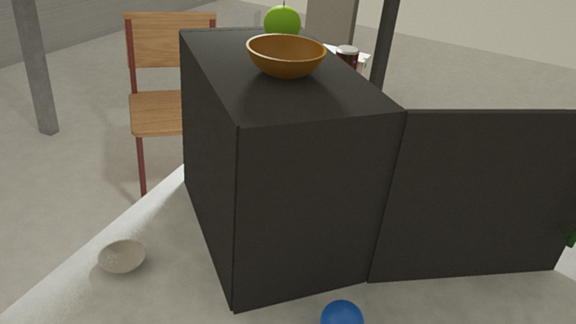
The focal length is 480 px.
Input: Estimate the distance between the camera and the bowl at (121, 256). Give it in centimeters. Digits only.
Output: 83.7
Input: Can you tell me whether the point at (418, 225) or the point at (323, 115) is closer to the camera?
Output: point at (323, 115)
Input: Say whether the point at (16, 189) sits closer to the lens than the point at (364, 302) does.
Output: no
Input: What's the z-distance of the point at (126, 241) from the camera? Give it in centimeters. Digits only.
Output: 84.9
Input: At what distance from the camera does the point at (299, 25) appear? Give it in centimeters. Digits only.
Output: 84.0
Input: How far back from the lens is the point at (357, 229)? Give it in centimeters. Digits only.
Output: 75.7
